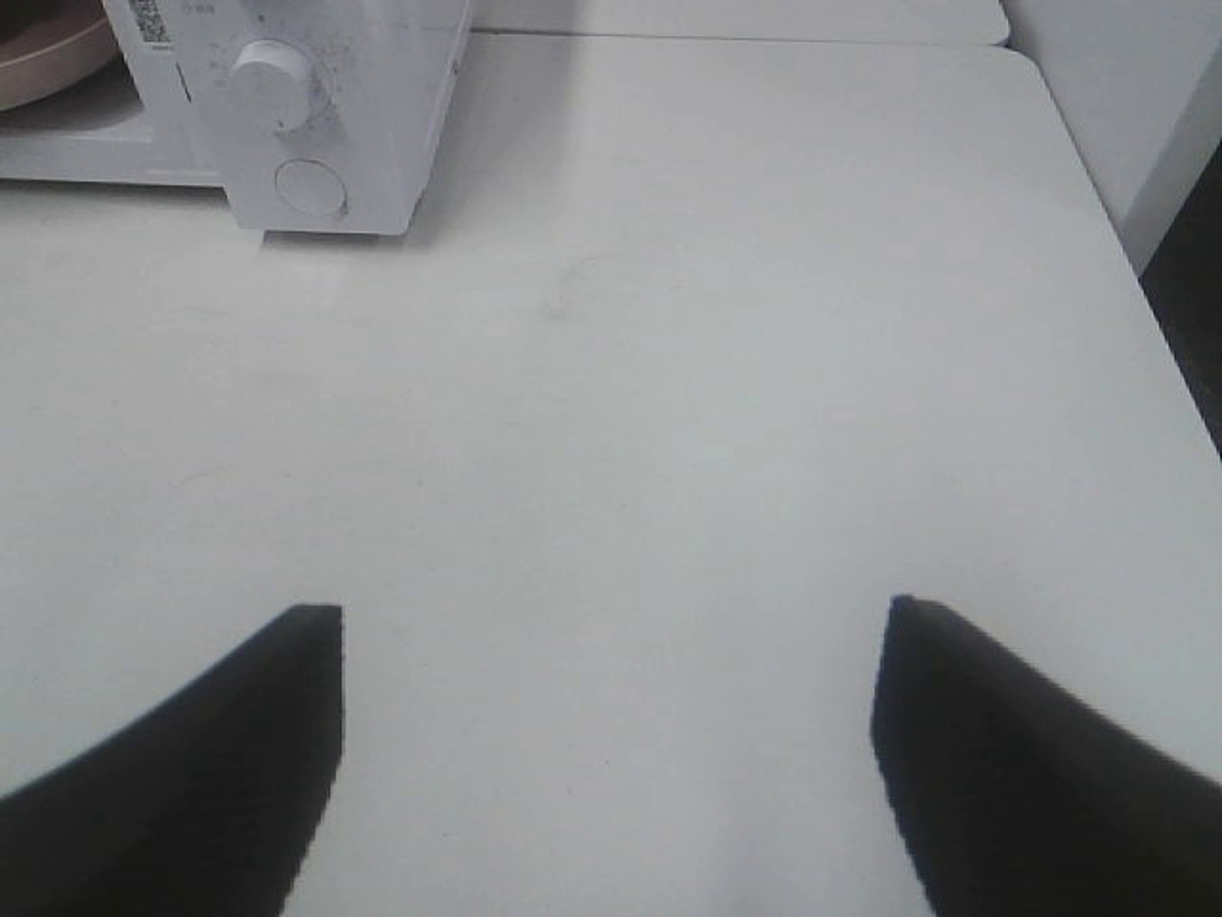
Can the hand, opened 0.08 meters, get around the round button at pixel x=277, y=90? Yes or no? Yes
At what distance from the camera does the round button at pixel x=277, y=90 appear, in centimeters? 43.4 centimeters
